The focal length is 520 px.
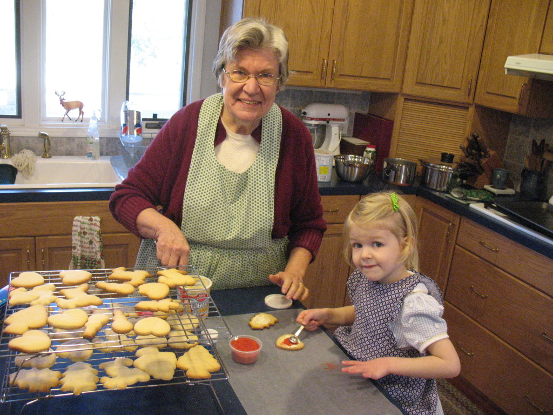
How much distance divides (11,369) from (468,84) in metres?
2.79

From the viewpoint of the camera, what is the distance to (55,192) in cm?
235

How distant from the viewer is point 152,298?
111 centimetres

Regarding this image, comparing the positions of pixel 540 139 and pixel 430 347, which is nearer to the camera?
pixel 430 347

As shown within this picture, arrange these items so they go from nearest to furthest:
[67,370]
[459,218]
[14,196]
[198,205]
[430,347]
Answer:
[67,370] < [430,347] < [198,205] < [14,196] < [459,218]

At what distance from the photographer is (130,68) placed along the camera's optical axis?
3.04 m

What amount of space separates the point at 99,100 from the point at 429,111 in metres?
1.98

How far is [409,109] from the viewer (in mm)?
3246

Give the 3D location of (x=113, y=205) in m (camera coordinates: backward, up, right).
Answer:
(-1.61, 0.01, -0.50)

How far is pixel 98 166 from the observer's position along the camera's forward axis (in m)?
2.91

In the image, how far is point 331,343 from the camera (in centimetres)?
131

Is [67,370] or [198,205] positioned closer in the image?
[67,370]

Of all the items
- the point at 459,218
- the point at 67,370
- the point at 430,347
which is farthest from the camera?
the point at 459,218

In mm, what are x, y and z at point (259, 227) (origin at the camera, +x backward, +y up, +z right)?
(-1590, -60, -52)

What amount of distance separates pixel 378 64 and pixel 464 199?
96 cm

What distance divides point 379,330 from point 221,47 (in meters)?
0.92

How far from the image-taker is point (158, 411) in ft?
3.26

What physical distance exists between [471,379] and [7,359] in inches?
91.2

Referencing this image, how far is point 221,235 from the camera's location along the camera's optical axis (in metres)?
1.57

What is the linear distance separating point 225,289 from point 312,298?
1.54m

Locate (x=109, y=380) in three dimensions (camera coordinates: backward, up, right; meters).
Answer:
(-0.94, -0.31, -0.30)

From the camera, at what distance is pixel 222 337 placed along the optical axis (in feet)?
4.15

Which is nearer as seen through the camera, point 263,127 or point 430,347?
point 430,347
